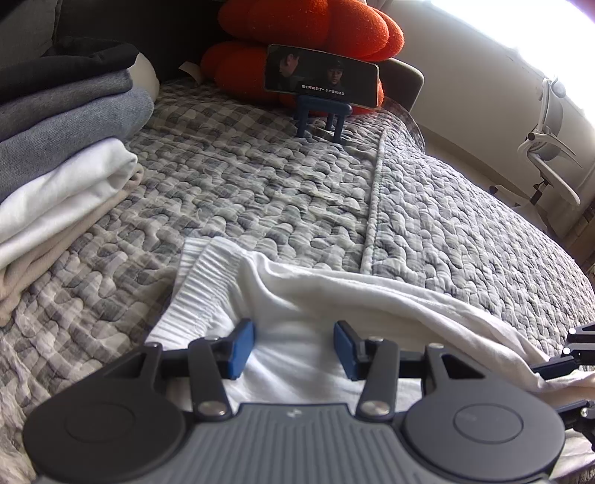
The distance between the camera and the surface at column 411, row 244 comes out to 23.1 cm.
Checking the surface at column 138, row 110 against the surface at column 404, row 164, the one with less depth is the surface at column 138, row 110.
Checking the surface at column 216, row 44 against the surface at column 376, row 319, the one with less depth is the surface at column 376, row 319.
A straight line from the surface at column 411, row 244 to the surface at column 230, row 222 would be 15.7 cm long.
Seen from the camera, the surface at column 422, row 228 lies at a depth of 25.3 cm.
